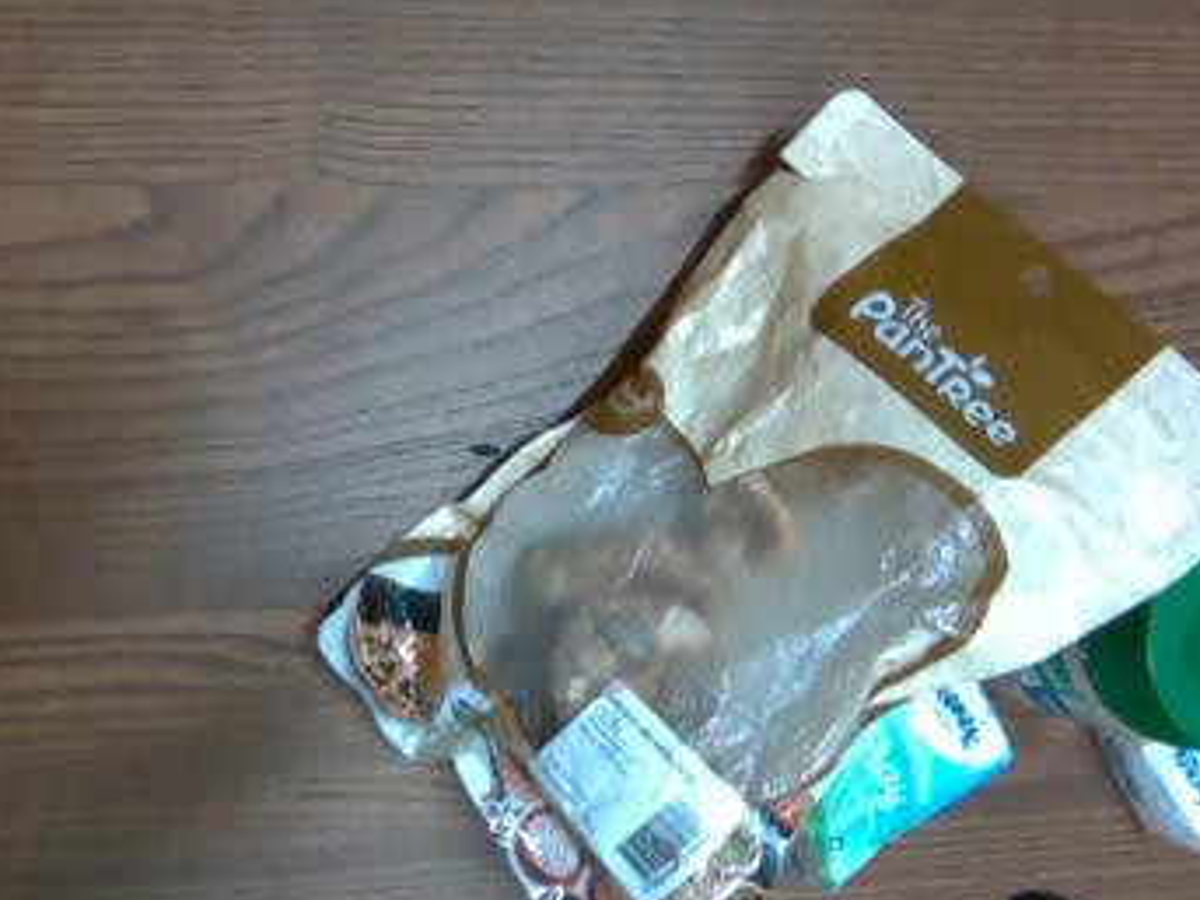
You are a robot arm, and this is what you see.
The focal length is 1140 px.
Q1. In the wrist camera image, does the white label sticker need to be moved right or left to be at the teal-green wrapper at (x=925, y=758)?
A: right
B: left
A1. A: right

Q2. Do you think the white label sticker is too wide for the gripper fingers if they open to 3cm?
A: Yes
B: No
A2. A: Yes

